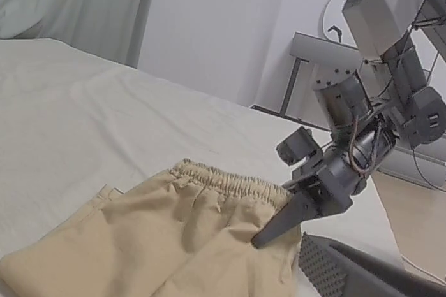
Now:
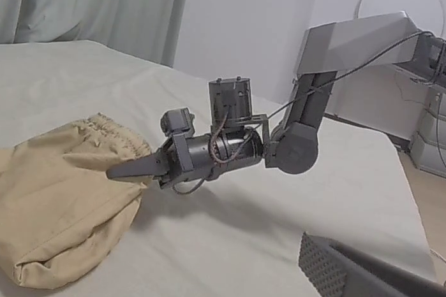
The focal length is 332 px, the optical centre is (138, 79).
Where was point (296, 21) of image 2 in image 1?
[261, 26]
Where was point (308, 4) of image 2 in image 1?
[274, 9]
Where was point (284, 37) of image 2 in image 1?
[249, 42]
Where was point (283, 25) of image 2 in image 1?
[248, 28]
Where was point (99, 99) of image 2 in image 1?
[56, 98]
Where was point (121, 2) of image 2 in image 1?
[85, 1]
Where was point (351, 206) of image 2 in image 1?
hidden
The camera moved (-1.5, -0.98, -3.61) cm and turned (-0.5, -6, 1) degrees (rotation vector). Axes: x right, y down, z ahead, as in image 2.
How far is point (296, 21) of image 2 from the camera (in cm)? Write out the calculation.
Same point in image 1: (261, 26)
Lens distortion: too large to triangulate
Depth by eye ≈ 204.2 cm
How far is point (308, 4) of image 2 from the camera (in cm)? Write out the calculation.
Same point in image 1: (274, 9)
Lens distortion: too large to triangulate
Depth by eye ≈ 220.4 cm
